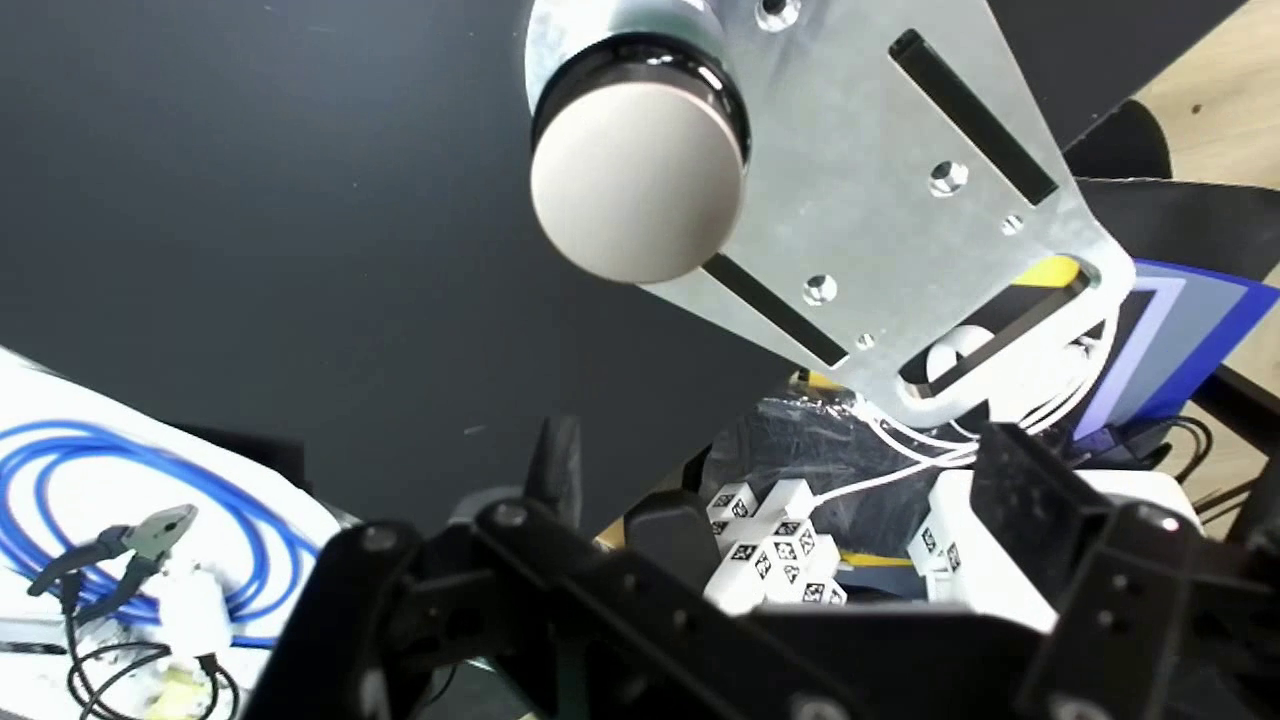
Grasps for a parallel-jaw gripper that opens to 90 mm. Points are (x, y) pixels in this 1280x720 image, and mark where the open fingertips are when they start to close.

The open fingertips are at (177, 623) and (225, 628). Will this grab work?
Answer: No

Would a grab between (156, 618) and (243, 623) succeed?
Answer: Yes

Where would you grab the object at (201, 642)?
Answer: [[141, 615], [256, 622]]

